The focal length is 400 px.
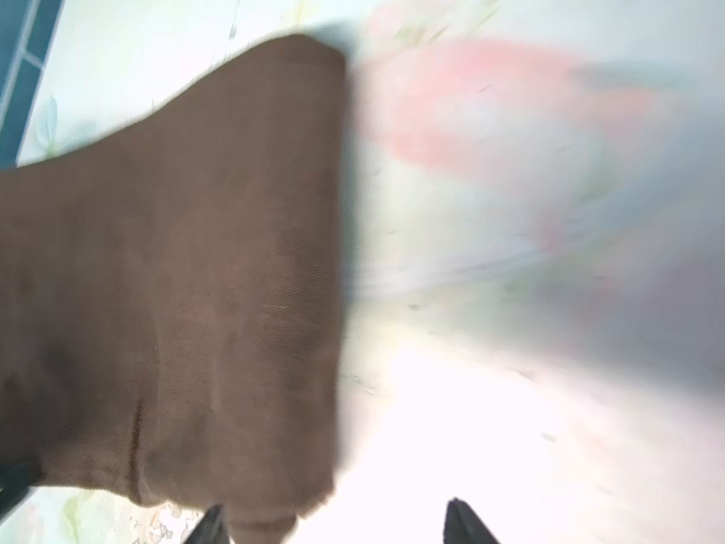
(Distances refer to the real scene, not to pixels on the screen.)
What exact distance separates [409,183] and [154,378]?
195mm

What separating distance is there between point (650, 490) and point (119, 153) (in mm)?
369

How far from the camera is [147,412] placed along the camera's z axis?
0.24 metres

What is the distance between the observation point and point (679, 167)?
18.7 centimetres

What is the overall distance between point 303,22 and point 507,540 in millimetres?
311

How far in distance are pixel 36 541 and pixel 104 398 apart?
13.5cm

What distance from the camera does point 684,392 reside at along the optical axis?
170 millimetres

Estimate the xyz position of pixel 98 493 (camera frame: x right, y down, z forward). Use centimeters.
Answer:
(-18.9, 14.8, 26.1)

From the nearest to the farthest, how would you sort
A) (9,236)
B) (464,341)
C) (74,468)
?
(464,341) → (74,468) → (9,236)

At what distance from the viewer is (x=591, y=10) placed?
0.706 ft

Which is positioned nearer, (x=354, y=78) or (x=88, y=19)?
(x=354, y=78)

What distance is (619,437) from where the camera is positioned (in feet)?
0.57

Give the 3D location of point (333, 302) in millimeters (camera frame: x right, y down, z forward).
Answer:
(-16, 16, 208)

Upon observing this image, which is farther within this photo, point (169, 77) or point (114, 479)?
point (169, 77)

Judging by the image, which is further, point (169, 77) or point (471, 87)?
point (169, 77)

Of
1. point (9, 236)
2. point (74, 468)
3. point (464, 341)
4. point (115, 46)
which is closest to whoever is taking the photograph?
point (464, 341)

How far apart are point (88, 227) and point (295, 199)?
194 mm

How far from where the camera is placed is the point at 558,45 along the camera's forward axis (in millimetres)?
217

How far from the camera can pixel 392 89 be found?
0.25 meters

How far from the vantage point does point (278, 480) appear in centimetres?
18.3

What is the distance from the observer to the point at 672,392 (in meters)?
0.17

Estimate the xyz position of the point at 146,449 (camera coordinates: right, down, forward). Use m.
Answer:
(-0.136, 0.105, 0.234)

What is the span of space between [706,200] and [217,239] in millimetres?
232
